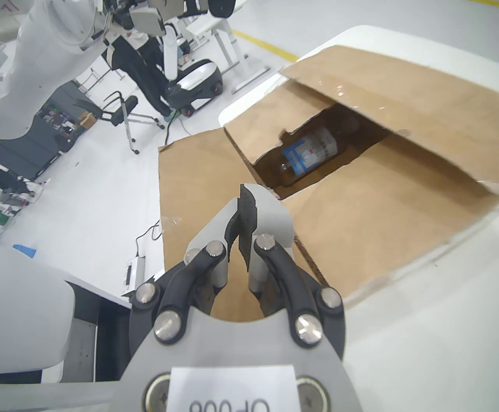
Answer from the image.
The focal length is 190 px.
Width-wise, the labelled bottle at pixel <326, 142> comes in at 6.3 cm.
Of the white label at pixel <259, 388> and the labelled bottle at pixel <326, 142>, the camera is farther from the labelled bottle.
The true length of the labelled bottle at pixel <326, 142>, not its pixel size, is 19.1 cm.
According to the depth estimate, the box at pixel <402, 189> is 15.4 cm from the camera.
